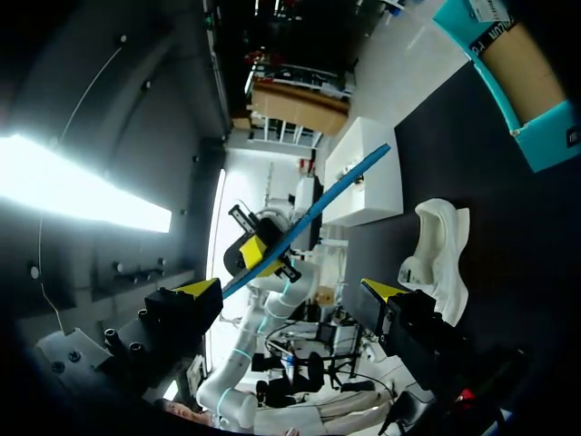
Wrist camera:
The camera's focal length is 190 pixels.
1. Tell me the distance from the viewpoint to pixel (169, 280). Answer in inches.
122.5 inches.
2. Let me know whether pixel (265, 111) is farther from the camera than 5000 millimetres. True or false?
False.
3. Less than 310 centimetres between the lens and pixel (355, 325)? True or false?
True.
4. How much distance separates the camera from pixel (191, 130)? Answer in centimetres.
388.8 centimetres.
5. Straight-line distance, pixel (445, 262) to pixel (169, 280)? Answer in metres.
4.135 metres.
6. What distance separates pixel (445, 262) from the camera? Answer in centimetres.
24.5 centimetres.
